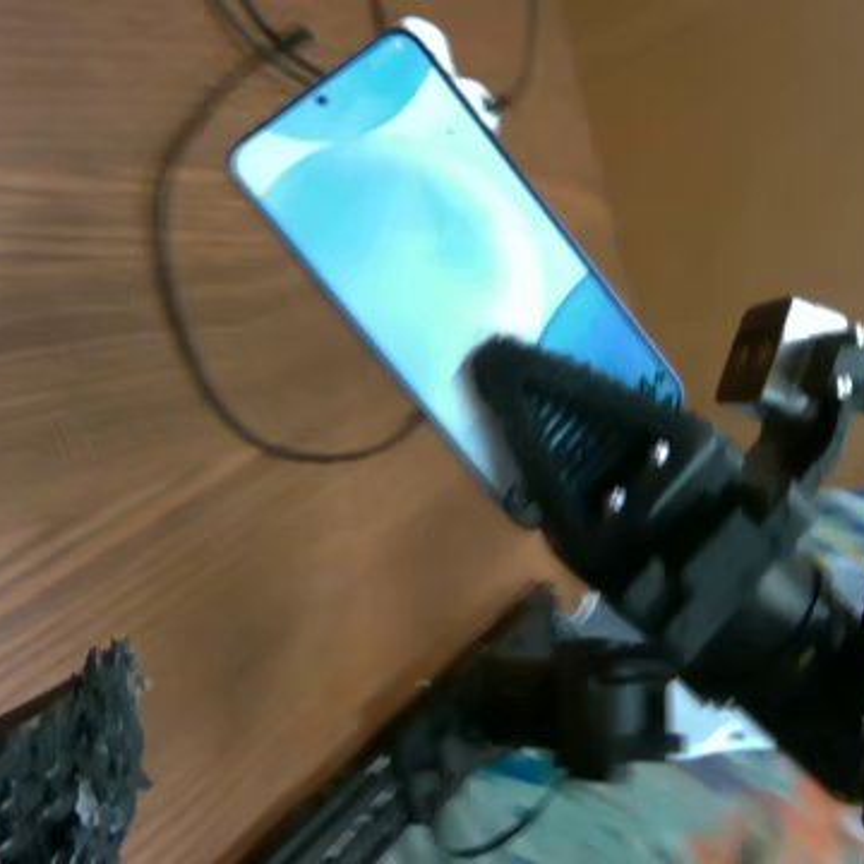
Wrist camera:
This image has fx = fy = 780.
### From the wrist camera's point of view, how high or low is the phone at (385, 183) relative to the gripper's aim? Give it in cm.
3.4 centimeters up

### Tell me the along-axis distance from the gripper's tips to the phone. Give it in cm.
18.8 centimeters

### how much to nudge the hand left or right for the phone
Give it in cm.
4.1 centimeters to the left

